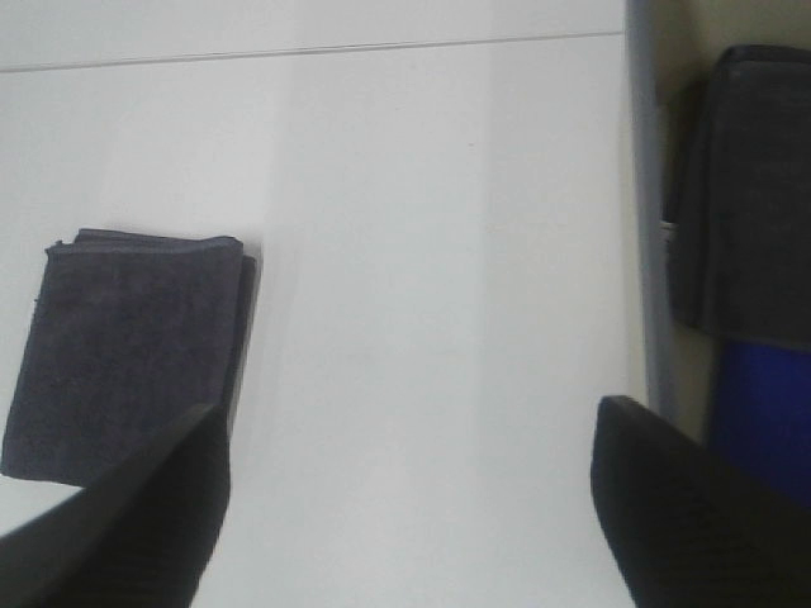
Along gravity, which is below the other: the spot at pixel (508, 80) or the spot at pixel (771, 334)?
The spot at pixel (508, 80)
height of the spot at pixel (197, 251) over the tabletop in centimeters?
Approx. 2.0 centimetres
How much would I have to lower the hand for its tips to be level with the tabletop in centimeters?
Approx. 27.6 centimetres
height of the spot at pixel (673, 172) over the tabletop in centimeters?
Approx. 1.7 centimetres
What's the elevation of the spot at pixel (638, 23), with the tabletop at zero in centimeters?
Approx. 20.7 centimetres
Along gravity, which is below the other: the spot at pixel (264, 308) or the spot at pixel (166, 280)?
The spot at pixel (264, 308)
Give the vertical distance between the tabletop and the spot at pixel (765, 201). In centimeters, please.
Approx. 3.6 centimetres
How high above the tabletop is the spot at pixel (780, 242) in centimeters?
Approx. 3.6 centimetres
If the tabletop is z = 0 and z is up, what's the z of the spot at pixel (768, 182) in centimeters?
Approx. 3.6 centimetres
